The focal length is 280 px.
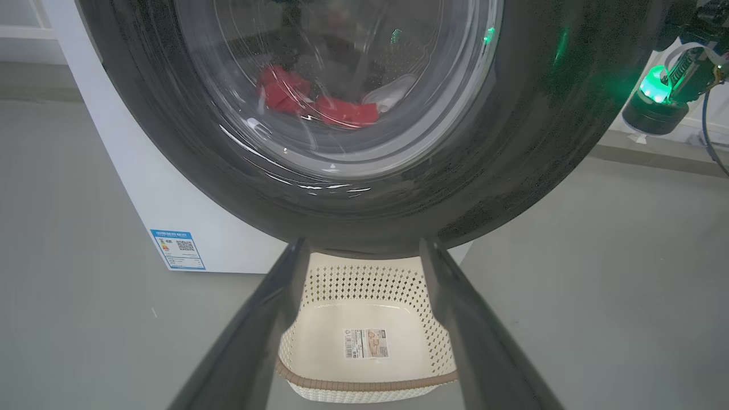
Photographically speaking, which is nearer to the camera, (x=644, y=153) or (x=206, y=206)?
(x=206, y=206)

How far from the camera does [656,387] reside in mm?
504

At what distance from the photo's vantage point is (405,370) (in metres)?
0.478

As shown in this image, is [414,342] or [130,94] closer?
[130,94]

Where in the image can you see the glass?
(335, 107)

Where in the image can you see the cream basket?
(365, 385)

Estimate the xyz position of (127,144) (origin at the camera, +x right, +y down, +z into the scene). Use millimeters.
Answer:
(-330, -77, 383)

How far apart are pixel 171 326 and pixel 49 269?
1.045ft

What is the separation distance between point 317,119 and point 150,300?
477 millimetres

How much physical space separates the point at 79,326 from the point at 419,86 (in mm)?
711

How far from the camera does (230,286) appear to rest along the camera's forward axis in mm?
572

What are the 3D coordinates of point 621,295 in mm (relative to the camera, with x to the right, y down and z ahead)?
(645, 241, 669)

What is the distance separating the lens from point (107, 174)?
2.521 feet

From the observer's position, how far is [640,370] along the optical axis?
1.725 ft

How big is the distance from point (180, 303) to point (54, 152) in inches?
29.25

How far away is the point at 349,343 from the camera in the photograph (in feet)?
1.650

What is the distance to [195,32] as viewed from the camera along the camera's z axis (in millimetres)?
320

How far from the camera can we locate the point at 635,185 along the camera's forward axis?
1057mm

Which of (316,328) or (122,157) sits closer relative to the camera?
(122,157)
